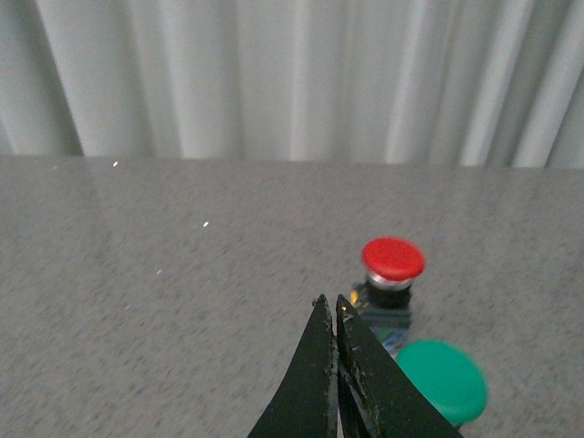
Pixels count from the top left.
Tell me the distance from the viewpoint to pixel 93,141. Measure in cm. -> 54.5
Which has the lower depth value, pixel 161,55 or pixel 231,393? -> pixel 231,393
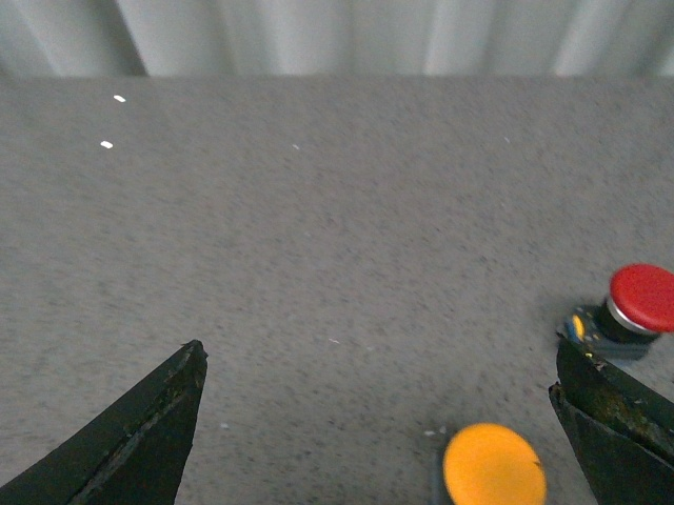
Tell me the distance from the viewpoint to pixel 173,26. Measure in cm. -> 44.7
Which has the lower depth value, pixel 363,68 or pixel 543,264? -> pixel 543,264
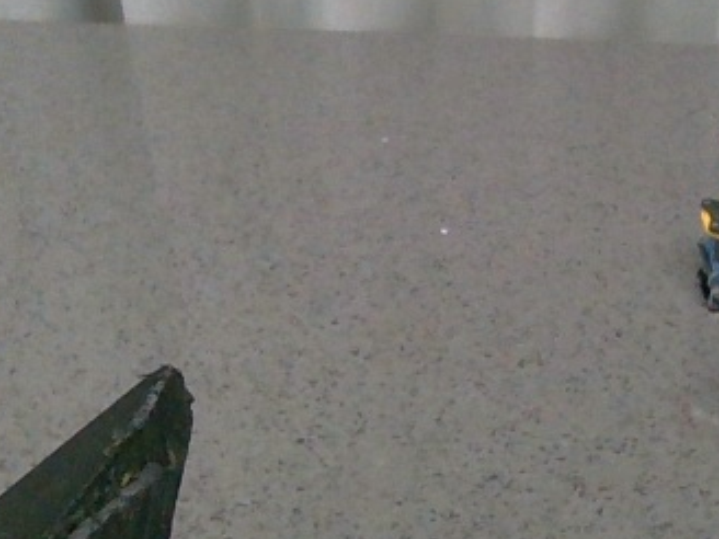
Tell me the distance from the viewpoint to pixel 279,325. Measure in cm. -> 36.8
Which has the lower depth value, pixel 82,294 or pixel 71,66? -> pixel 82,294
